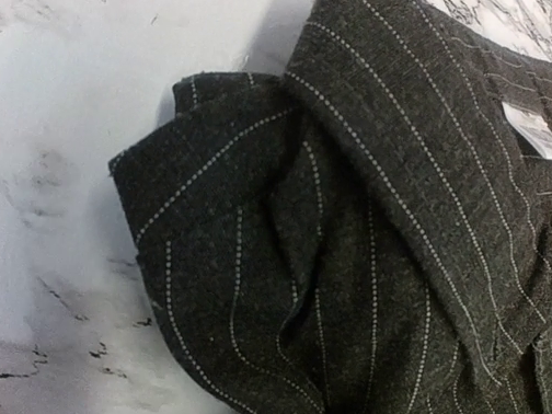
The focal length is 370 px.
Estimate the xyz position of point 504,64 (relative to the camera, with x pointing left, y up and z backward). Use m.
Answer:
(-0.076, 0.050, -0.103)

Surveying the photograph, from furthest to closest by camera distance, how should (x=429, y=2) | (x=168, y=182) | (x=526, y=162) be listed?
1. (x=429, y=2)
2. (x=526, y=162)
3. (x=168, y=182)

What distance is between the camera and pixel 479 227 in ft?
0.245

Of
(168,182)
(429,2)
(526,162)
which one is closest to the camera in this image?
(168,182)

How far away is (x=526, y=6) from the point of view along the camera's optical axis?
14.5 centimetres

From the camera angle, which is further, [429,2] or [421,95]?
[429,2]

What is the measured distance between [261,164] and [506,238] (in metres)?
0.062

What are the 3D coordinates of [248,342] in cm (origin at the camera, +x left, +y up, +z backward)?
(0.6, -2.7, -7.1)

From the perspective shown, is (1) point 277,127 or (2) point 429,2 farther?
(2) point 429,2

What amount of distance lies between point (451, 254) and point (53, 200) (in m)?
0.088

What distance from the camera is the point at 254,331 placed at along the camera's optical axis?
72 mm

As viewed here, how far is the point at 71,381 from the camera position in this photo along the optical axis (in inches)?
2.89

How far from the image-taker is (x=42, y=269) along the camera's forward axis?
0.072 metres

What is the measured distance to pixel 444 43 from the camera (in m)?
0.074

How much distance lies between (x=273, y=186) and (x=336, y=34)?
3.3cm

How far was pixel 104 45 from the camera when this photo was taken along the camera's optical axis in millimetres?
76

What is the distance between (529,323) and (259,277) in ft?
0.260

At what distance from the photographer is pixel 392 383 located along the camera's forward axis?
7.2 cm

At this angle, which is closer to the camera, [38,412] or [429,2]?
[38,412]

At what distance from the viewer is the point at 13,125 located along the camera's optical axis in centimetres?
6.9

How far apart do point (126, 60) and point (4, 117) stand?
32 millimetres

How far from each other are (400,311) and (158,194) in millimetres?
53

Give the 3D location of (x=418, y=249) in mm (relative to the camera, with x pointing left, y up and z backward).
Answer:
(-28, -8, -69)
